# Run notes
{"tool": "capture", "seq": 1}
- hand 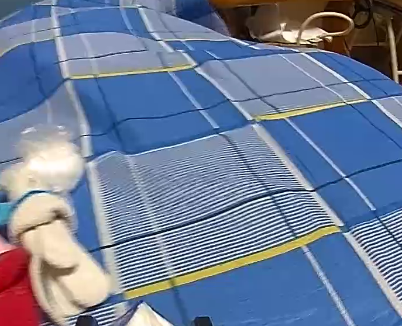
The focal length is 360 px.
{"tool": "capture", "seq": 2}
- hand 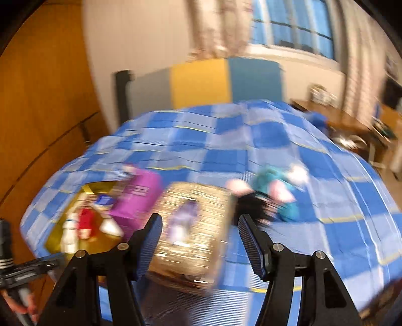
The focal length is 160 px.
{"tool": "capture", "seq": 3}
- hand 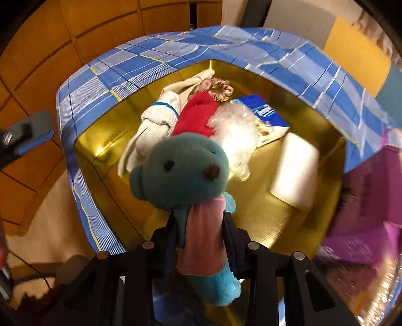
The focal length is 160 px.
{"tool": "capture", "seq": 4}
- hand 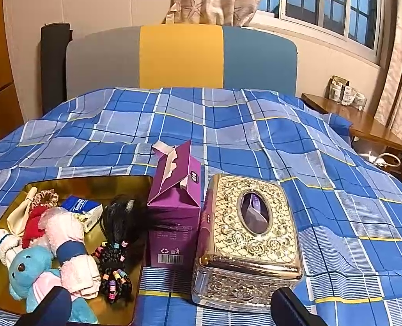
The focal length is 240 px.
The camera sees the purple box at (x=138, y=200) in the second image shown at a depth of twenty-two centimetres.
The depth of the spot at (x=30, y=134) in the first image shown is thirty centimetres.
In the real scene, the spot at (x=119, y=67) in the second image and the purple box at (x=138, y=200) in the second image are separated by one hundred forty-four centimetres, point to point.
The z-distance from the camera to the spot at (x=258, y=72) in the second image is seventy-nine centimetres.
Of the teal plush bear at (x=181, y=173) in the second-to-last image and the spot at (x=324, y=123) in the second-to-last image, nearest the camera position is the teal plush bear at (x=181, y=173) in the second-to-last image.
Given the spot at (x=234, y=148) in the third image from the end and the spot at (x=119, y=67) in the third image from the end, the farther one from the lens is the spot at (x=119, y=67) in the third image from the end.
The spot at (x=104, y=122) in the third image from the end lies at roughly one hundred thirty-five centimetres from the camera.
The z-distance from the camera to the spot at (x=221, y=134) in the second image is sixty-eight centimetres.
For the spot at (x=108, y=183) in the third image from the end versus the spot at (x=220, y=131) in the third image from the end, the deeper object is the spot at (x=220, y=131) in the third image from the end.
